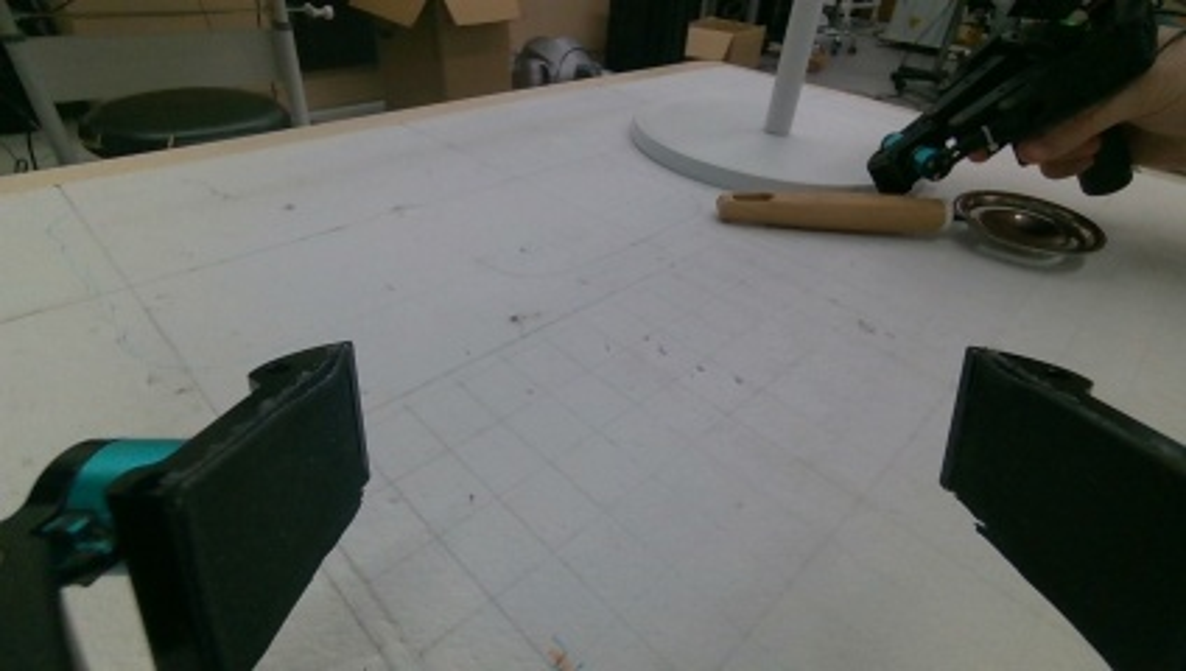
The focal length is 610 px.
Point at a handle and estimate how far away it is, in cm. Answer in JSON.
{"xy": [826, 211], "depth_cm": 33.1}
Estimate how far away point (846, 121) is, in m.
0.493
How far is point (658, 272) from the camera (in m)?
0.286
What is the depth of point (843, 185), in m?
0.363
